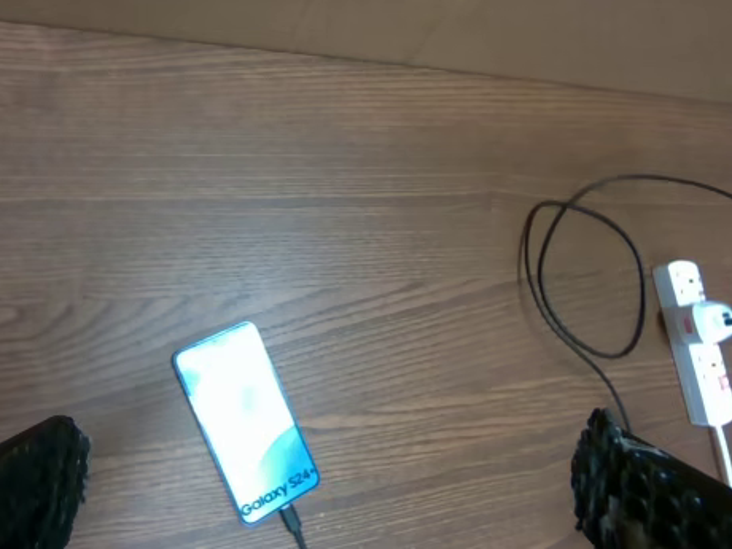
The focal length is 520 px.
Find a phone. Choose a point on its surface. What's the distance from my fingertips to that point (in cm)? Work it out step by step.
Where the fingertips would meet: at (333, 446), depth: about 9.5 cm
Phone: at (226, 371), depth: about 44.9 cm
Ahead = object depth - fingertip depth = 44.9 - 9.5 = 35.4 cm
Right of the fingertips: about -9.6 cm
Down from the fingertips: about 6.0 cm
Distance = sqrt(ahead^2 + right^2 + down^2) = sqrt(35.4^2 + (-9.6)^2 + 6.0^2) = 37.2 cm
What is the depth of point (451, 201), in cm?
58.7
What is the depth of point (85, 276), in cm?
43.2
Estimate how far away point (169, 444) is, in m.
0.428
